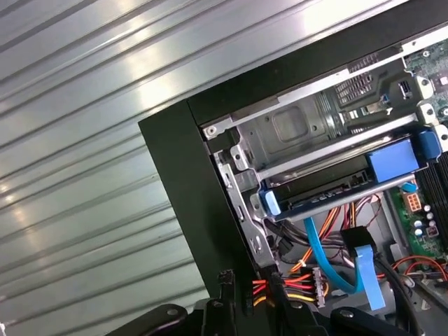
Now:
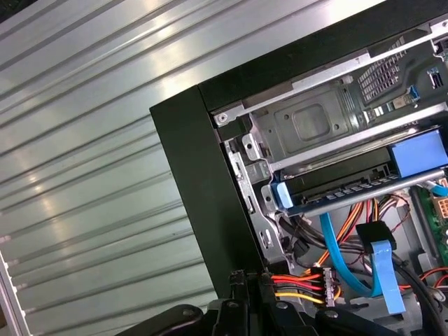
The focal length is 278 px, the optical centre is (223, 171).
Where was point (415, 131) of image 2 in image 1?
[389, 139]
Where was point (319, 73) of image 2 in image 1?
[303, 87]
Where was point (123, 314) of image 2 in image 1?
[110, 320]
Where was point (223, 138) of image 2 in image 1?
[213, 150]
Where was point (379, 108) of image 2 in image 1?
[354, 111]
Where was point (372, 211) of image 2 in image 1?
[349, 207]
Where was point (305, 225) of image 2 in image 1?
[288, 224]
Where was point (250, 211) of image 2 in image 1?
[241, 220]
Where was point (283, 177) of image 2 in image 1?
[270, 184]
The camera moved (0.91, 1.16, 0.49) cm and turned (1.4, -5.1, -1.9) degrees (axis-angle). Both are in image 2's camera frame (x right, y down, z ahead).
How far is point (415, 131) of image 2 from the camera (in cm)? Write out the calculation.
In image 1: (389, 139)
Lens distortion: small
Corrected for the turn = (389, 139) rotated by (-1.4, 5.1, 1.9) degrees = (425, 150)
Disparity in y = 150 - 131 = 19 px
Pixels from centre = 150 - 171 = -21 px
Depth = (focal length × move down - pixels from centre × move ahead) / disparity = (278 × 1.16 - (-21) × 0.49) / 19 = (322.48 - (-10.29)) / 19 = 332.77 / 19 = 17.5 cm
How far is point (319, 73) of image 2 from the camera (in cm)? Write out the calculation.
In image 1: (303, 87)
Lens distortion: small
Corrected for the turn = (303, 87) rotated by (-1.4, 5.1, 1.9) degrees = (333, 95)
Disparity in y = 95 - 73 = 22 px
Pixels from centre = 95 - 171 = -76 px
Depth = (focal length × move down - pixels from centre × move ahead) / disparity = (278 × 1.16 - (-76) × 0.49) / 22 = (322.48 - (-37.24)) / 22 = 359.72 / 22 = 16.4 cm
